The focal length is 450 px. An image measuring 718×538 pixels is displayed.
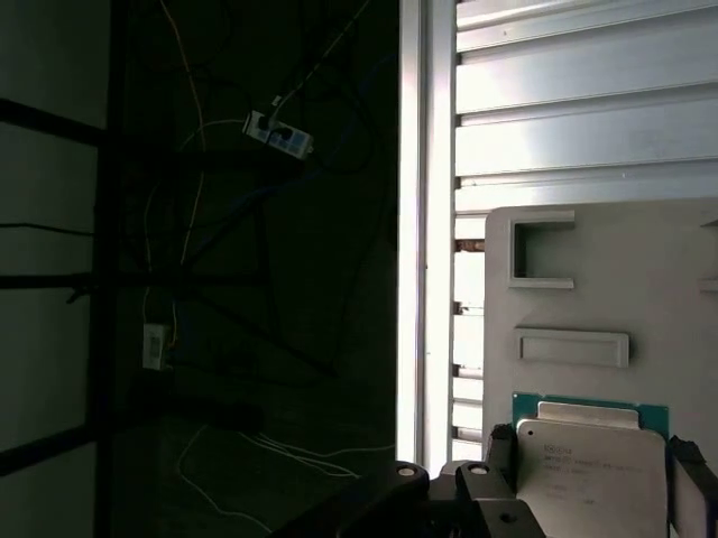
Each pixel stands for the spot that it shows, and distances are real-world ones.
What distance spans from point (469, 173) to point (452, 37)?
0.081 m

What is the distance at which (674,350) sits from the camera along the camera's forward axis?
0.710 feet

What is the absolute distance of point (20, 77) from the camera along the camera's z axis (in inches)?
44.48

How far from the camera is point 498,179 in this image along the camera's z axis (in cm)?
25.3

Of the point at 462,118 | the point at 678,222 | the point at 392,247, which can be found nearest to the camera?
the point at 678,222

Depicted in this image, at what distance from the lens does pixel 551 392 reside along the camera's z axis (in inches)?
9.23

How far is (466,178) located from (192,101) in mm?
1249

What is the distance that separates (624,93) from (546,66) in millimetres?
43

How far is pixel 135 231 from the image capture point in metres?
1.355

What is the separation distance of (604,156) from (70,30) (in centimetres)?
151.8

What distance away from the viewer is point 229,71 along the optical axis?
1241 mm

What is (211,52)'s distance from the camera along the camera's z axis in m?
1.266

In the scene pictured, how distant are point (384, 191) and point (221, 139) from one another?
512mm

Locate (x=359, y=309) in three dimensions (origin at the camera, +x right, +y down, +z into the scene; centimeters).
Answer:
(0.6, 7.9, 109.4)

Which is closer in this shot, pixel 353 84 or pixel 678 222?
pixel 678 222

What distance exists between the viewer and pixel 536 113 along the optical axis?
0.245 metres

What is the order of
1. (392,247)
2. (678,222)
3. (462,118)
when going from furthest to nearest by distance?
1. (392,247)
2. (462,118)
3. (678,222)

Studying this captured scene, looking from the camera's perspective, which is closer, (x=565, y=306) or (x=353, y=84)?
(x=565, y=306)

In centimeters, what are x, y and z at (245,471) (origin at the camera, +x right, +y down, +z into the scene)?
(-30.9, 53.5, 122.0)

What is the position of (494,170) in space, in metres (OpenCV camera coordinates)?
(0.078, -0.061, 0.252)

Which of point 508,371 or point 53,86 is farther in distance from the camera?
point 53,86

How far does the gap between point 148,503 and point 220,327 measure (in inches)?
24.40

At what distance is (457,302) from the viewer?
258mm
